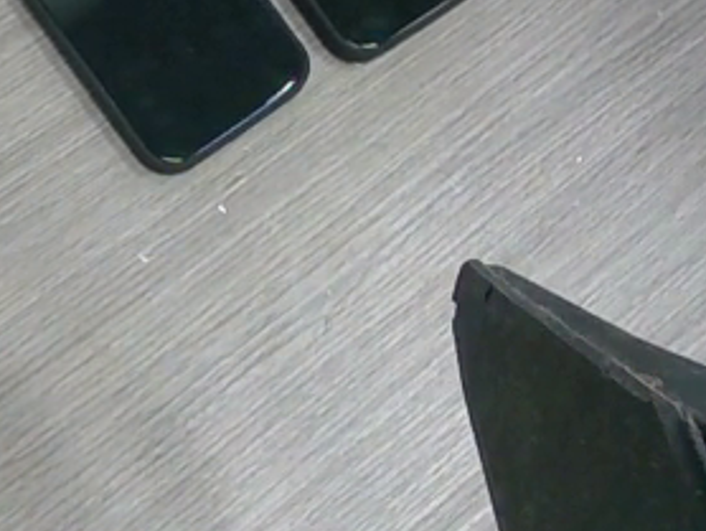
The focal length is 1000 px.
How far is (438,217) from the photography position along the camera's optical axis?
388 millimetres

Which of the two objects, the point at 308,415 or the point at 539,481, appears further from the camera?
the point at 308,415

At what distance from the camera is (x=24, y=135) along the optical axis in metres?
0.347

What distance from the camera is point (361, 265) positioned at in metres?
0.377

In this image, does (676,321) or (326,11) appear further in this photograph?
(676,321)

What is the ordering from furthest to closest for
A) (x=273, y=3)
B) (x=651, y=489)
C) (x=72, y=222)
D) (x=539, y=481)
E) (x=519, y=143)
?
(x=519, y=143) > (x=273, y=3) > (x=72, y=222) > (x=539, y=481) > (x=651, y=489)

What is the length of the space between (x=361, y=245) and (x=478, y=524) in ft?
0.350

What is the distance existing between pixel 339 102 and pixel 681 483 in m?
0.304

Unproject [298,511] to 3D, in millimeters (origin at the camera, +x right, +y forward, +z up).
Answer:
(-20, 358, -85)

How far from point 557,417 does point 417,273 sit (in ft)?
0.870

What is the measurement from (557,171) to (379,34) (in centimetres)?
8.8

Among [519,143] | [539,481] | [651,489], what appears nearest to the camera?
[651,489]

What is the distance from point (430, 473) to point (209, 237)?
0.377ft

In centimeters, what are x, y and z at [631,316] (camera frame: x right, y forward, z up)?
(10.4, 40.5, -1.8)

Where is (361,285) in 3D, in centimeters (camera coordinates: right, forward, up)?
(0.2, 37.6, -0.7)

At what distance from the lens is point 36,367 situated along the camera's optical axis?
33.8cm

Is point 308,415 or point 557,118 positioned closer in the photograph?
point 308,415

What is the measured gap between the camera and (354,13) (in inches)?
14.97

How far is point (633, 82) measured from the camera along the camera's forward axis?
420 millimetres

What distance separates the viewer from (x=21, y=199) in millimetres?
343

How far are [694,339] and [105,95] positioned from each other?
0.796ft

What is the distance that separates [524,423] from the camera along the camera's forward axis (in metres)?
0.128

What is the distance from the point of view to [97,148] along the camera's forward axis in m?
0.354
